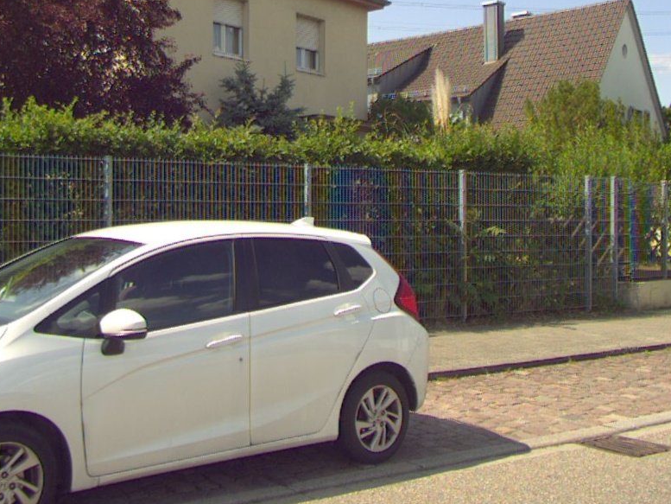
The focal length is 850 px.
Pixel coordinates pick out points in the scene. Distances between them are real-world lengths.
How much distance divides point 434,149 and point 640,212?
13.9 feet

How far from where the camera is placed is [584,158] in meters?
13.9

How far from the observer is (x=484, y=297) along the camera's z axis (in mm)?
12201

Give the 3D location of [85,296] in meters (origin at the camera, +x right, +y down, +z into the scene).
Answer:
(-1.32, 0.23, 4.36)

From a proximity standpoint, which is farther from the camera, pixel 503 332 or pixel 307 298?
pixel 503 332

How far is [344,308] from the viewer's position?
5605 millimetres

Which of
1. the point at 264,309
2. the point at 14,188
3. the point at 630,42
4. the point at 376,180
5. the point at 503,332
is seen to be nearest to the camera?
the point at 264,309

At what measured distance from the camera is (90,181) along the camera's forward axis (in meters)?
8.77

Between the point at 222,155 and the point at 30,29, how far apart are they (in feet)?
17.8

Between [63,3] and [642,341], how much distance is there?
930cm

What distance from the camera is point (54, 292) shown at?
4.29 meters

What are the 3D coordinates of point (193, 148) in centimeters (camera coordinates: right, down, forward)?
(-165, -115, 964)

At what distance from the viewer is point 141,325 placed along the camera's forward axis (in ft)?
15.0

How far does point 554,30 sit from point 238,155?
1133 inches

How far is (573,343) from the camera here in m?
9.79

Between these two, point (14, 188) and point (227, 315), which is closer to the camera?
point (227, 315)

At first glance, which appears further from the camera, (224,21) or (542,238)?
(224,21)

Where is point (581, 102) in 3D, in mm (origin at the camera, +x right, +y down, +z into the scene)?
(5173, -3090, 18964)

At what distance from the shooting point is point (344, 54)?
23.6 m

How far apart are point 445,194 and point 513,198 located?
6.63 ft

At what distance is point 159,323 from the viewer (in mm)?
4625

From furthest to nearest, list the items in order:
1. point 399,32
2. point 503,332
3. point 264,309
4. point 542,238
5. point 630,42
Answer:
1. point 399,32
2. point 630,42
3. point 542,238
4. point 503,332
5. point 264,309

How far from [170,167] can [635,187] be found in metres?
7.94
